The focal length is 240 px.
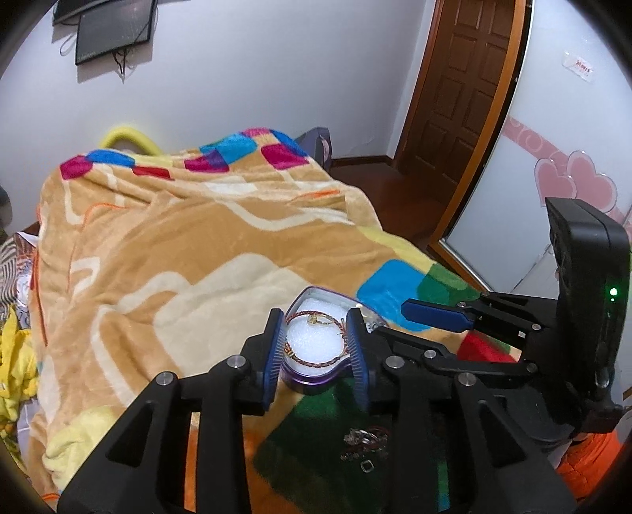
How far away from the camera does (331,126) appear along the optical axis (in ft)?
5.17

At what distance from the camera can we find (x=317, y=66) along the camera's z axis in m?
1.17

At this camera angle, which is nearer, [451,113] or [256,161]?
[256,161]

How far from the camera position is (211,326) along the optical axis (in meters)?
0.22

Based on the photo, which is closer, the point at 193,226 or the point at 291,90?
the point at 193,226

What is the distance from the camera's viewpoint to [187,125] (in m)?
1.03

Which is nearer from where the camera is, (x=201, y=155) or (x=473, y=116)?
(x=201, y=155)

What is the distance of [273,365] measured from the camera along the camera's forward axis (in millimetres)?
86

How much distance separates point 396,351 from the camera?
5.34 inches

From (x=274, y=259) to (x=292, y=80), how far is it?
1.36 m

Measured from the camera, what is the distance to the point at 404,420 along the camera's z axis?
0.168 feet

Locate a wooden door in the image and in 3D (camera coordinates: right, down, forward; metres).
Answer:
[458,99], at (1.042, -1.139, 1.283)

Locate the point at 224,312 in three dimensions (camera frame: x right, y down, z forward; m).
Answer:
(-0.094, 0.060, 0.234)

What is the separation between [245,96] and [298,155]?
820mm

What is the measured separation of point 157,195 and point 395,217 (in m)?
1.42

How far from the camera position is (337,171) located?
183.1 cm

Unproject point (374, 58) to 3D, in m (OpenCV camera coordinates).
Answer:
(0.417, -1.408, 1.288)

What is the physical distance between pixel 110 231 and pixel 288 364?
369 millimetres
